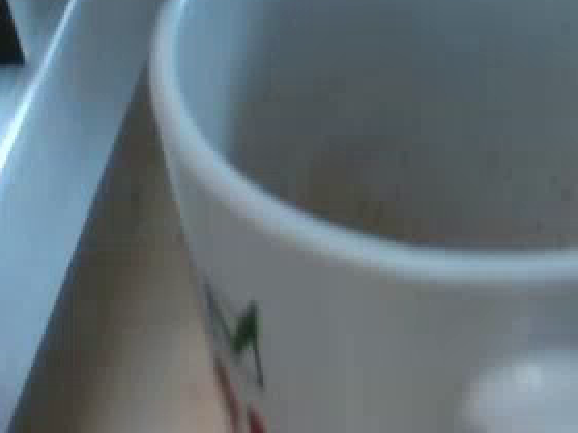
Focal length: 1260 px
Question: Determine whether the spot at pixel (417, 386) or the spot at pixel (52, 137) is closer to the camera.
Answer: The spot at pixel (417, 386) sits closer.

Question: closer one? the spot at pixel (564, 52) / the spot at pixel (322, 255)
Answer: The spot at pixel (322, 255) is closest.

Question: Checking: how far is the spot at pixel (392, 376) from my camera right now? (Unit: millimetres) Roughly is fine.
Answer: The spot at pixel (392, 376) sits about 134 mm away.

Question: The spot at pixel (392, 376) to the spot at pixel (52, 137), how far? (Unit: millimetres) Roughly is fine.
Answer: Looks like 108 mm.

Question: What's the difference between how far the spot at pixel (146, 278) is and how far the spot at pixel (251, 127) is from the camera? (Unit: millimetres) Roughly is fine.
Answer: Roughly 82 mm.

